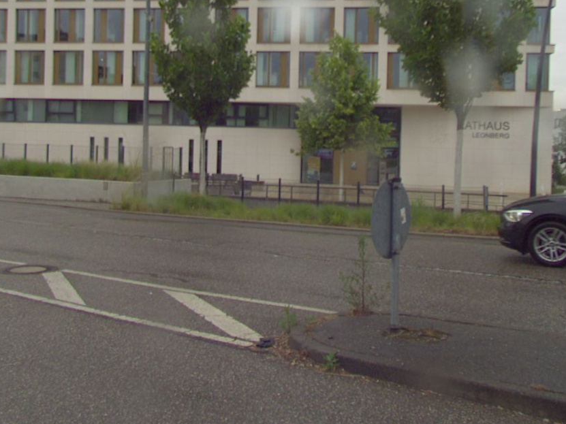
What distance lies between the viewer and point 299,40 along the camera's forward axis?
50.6 meters

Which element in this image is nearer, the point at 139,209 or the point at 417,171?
the point at 139,209

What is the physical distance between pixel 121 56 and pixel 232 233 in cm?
4197

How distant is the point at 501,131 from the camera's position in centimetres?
5078

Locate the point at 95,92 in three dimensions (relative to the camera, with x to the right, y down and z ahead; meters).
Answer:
(-14.72, -9.10, 51.69)

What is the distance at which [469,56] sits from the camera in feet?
47.6

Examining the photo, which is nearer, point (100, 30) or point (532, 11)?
point (532, 11)

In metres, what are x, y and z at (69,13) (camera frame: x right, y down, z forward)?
(-16.96, -15.24, 51.63)

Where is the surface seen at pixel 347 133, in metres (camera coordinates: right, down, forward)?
(2.62, -3.17, 28.07)

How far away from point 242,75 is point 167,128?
116ft

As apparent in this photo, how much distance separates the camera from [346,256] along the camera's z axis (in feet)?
33.8

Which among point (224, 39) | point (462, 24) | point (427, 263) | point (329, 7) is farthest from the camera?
point (329, 7)

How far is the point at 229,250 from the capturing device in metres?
10.9

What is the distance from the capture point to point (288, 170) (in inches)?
2113

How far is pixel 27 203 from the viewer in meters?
19.9

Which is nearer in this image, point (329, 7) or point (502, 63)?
point (502, 63)

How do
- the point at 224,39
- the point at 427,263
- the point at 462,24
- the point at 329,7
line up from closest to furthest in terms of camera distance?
the point at 427,263
the point at 462,24
the point at 224,39
the point at 329,7

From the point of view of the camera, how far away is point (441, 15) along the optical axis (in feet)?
46.6

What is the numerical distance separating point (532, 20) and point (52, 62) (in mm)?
44741

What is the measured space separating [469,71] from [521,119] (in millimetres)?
38160

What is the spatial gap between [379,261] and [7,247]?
19.4 ft

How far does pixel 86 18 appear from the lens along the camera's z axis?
5123cm

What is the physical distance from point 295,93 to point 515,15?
3581 centimetres
